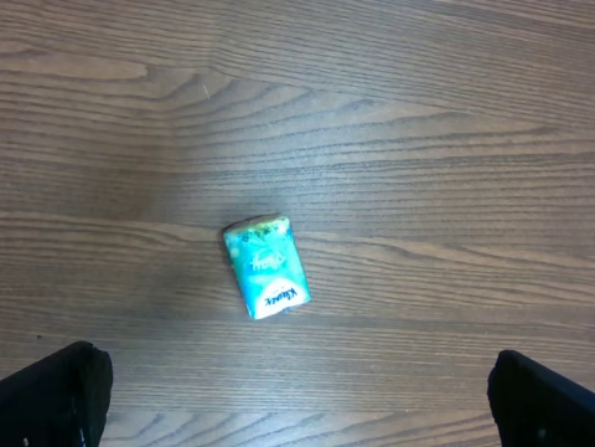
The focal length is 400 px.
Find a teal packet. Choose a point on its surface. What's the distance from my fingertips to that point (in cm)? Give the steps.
Where the fingertips would meet: at (293, 368), depth: about 9.5 cm
Teal packet: at (260, 242), depth: about 31.0 cm
Forward = object depth - fingertip depth = 31.0 - 9.5 = 21.5 cm
Right of the fingertips: about -2.7 cm
Down from the fingertips: about -2.0 cm
Distance = sqrt(forward^2 + right^2 + down^2) = sqrt(21.5^2 + (-2.7)^2 + (-2.0)^2) = 21.8 cm
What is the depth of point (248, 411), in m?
0.354
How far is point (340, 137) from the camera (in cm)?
34.3
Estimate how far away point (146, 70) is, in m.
0.311
